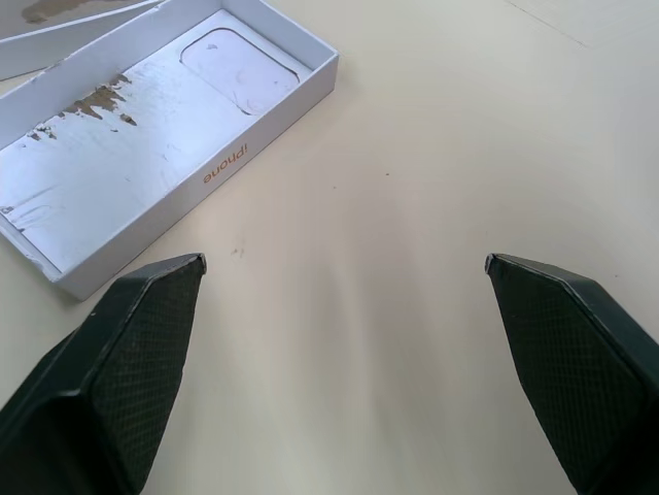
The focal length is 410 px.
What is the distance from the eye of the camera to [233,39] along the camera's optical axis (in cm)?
26.3

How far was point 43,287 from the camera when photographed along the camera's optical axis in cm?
18.3

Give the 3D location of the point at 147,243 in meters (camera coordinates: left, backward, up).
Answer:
(0.083, -0.191, 0.001)

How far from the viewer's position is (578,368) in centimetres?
6.6

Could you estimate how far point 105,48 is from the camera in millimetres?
220

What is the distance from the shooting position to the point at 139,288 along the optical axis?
69 mm

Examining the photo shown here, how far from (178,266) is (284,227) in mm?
124

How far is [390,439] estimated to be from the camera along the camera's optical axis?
0.163 m

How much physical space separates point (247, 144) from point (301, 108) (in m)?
0.045

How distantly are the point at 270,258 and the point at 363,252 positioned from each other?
4.6cm

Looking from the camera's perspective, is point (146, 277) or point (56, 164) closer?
point (146, 277)

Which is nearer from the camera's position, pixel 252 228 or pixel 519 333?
pixel 519 333

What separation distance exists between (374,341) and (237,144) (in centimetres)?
11.4

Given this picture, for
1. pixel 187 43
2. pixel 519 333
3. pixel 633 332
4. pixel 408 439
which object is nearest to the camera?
pixel 633 332

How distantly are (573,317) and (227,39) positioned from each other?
0.868 feet

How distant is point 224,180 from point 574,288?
0.177 meters

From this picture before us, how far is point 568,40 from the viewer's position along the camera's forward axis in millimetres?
280

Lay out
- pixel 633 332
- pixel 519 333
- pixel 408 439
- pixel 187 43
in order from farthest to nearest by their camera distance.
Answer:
pixel 187 43 > pixel 408 439 > pixel 519 333 > pixel 633 332

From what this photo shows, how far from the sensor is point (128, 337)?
62mm

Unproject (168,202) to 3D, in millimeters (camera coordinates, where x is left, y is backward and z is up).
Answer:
(70, -183, 20)

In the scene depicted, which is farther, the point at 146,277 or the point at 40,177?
the point at 40,177

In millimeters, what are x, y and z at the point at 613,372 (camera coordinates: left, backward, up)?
(-43, -59, -18)

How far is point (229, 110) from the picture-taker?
0.788ft
